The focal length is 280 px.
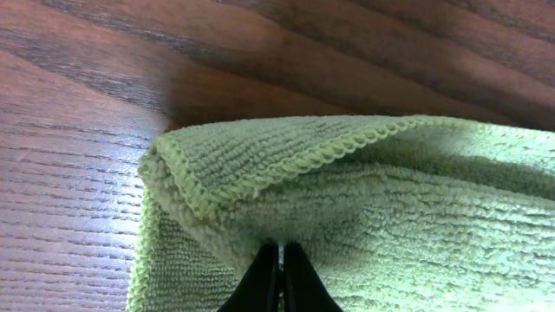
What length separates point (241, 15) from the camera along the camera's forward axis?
0.076 metres

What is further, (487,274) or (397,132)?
(487,274)

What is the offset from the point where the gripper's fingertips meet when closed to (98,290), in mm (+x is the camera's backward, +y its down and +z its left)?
(0, 12, 61)

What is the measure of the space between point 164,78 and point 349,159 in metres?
0.057

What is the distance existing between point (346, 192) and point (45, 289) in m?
0.103

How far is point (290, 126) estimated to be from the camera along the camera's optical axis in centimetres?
7.4

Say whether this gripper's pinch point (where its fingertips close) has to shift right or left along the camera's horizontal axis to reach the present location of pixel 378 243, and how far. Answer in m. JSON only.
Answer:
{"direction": "right", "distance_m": 0.032}

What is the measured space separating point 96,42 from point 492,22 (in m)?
0.115

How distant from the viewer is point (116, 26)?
0.073m

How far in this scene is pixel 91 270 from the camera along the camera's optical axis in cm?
9.3

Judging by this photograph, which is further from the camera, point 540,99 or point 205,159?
point 540,99

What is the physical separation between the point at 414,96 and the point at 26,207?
12.5cm

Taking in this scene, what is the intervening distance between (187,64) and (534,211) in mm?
123

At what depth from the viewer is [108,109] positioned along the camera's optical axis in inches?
3.08

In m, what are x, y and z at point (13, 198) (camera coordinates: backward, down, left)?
(-0.082, 0.012, 0.079)

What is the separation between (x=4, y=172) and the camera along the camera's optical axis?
8.0 cm

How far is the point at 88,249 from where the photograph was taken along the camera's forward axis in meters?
0.090

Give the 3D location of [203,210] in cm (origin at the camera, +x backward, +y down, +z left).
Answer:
(-6.6, 1.3, 1.8)

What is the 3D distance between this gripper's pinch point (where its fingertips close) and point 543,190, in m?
0.097

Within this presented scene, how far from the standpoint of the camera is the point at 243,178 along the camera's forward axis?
68mm

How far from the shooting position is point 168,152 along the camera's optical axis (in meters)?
0.068

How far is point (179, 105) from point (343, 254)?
68 millimetres

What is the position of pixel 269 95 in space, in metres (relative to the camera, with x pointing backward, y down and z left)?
(-0.083, -0.018, 0.003)
